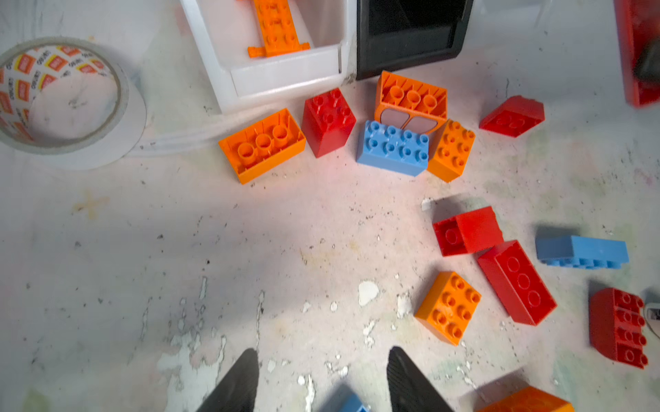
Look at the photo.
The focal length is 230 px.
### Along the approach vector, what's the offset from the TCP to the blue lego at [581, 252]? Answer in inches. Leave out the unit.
4.5

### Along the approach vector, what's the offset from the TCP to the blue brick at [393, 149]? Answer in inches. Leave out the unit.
6.0

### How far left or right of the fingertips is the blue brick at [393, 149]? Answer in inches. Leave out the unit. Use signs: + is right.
+2.5

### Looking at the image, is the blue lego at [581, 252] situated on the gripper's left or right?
right

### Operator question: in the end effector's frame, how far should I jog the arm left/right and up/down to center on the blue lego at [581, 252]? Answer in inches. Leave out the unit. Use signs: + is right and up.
(+9.4, -1.3)

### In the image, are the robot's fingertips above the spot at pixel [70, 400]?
yes

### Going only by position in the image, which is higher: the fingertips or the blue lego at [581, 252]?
the blue lego at [581, 252]

